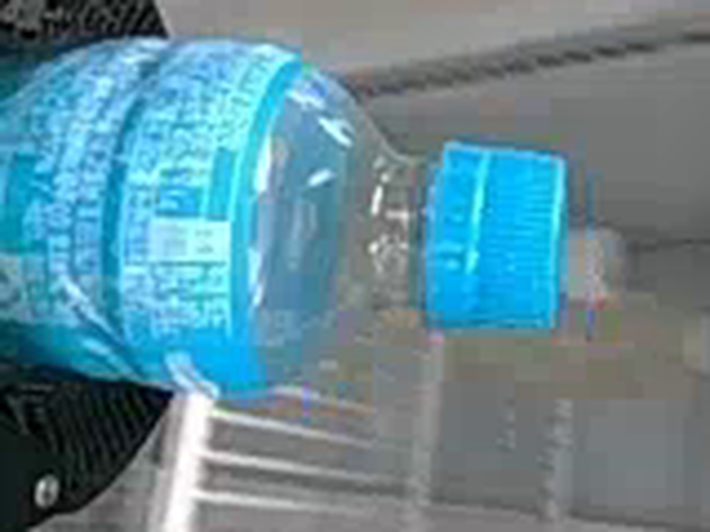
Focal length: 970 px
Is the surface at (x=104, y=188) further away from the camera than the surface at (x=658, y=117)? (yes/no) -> no
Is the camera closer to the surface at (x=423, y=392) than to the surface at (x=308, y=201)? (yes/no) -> no
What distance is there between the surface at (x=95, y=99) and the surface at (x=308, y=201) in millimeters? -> 35 mm
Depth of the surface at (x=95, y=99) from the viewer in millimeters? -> 150 mm
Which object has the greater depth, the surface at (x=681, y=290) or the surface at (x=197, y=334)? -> the surface at (x=681, y=290)
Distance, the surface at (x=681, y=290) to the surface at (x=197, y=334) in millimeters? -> 560 mm
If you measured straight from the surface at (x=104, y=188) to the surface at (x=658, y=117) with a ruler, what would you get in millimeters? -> 350 mm
